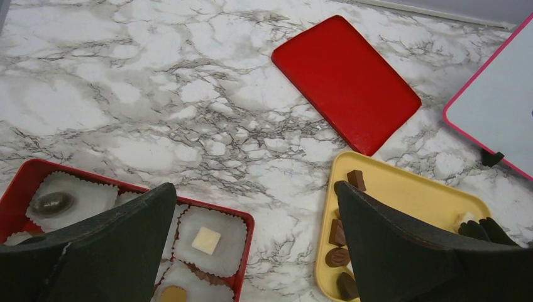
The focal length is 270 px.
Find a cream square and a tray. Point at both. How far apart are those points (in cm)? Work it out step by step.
Cream square: at (208, 237), depth ≈ 33.1 cm
Tray: at (356, 90), depth ≈ 50.1 cm
Gap in the image plane ≈ 32.0 cm
Depth gap = 50.1 − 33.1 = 17.0 cm
Straight-line distance = √(gap in the image plane² + depth gap²) = √(32.0² + 17.0²) = 36.2 cm
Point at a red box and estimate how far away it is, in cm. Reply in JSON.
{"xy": [36, 169], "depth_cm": 28.8}
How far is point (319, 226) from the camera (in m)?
0.396
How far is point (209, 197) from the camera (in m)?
0.370
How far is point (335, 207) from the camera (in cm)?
40.8
